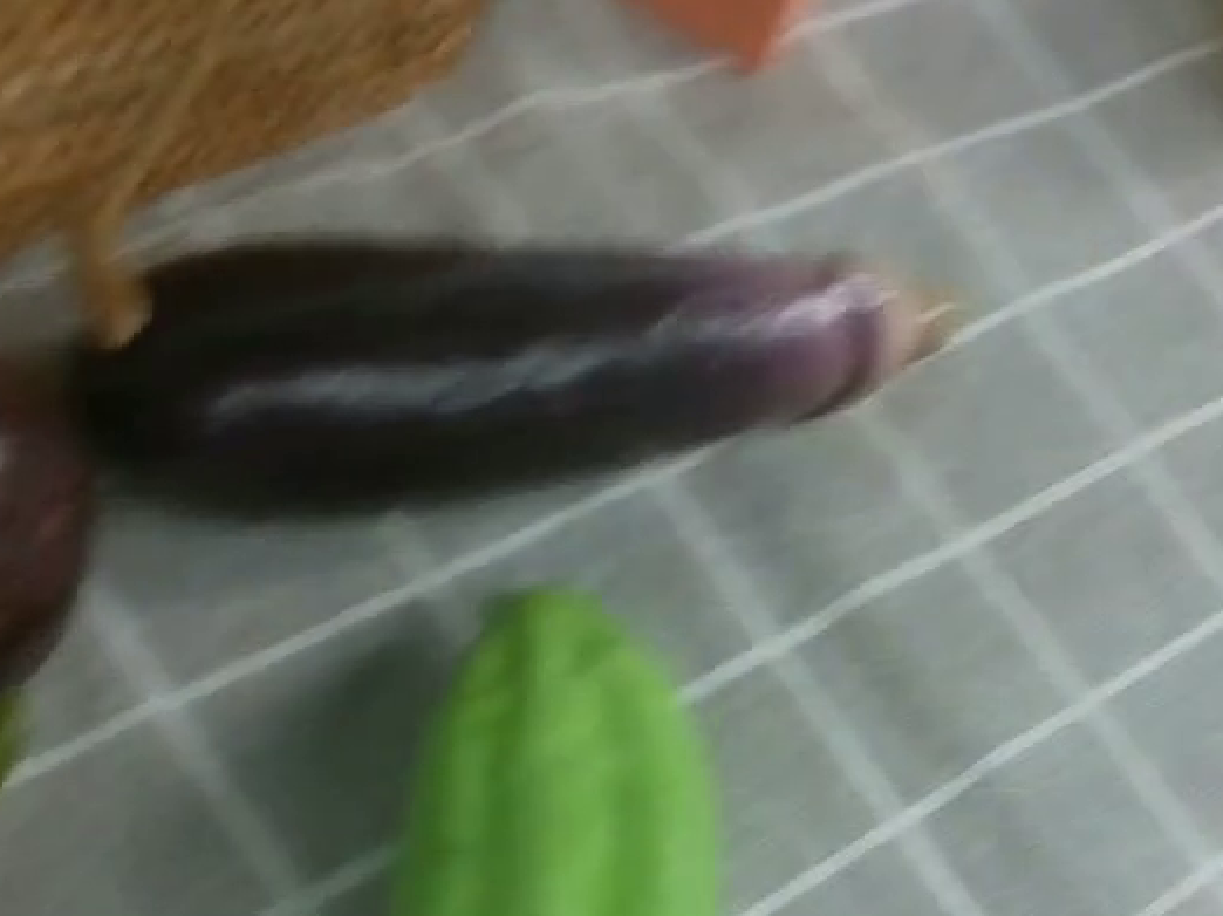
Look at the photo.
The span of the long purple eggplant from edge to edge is 3.7 centimetres.
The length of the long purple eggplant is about 13.9 centimetres.
